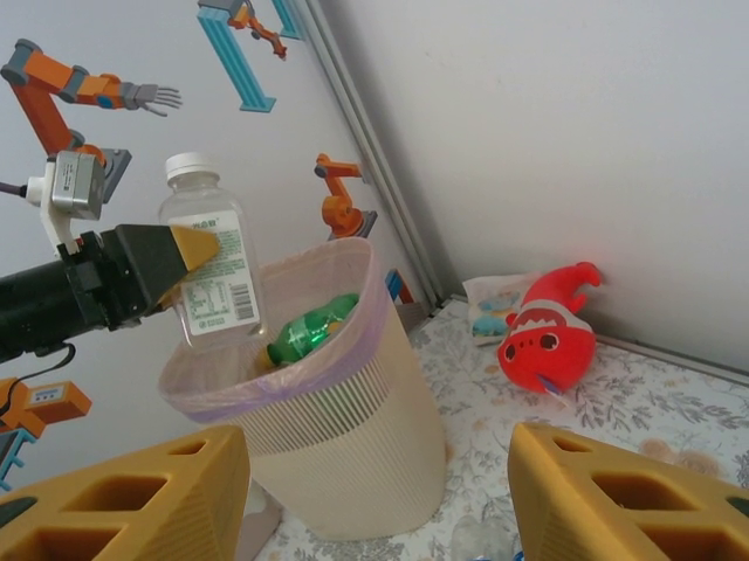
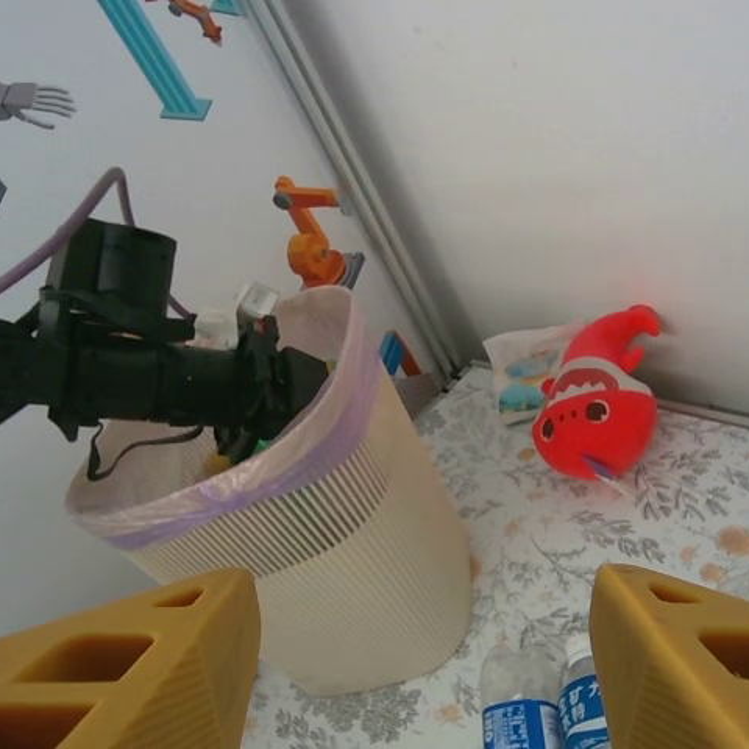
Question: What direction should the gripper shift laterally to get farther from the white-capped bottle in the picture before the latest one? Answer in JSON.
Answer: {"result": "right"}

